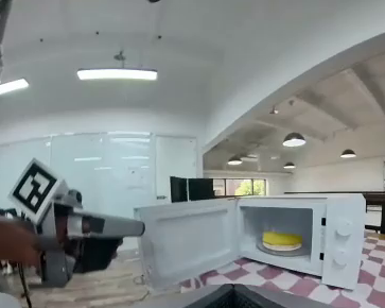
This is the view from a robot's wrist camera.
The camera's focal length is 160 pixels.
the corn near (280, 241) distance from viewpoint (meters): 0.5
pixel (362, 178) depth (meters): 3.3
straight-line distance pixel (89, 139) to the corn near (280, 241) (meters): 3.8
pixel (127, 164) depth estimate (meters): 3.4
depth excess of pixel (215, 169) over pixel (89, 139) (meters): 1.9
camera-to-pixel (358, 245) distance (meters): 0.2
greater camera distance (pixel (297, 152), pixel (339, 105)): pixel (297, 152)
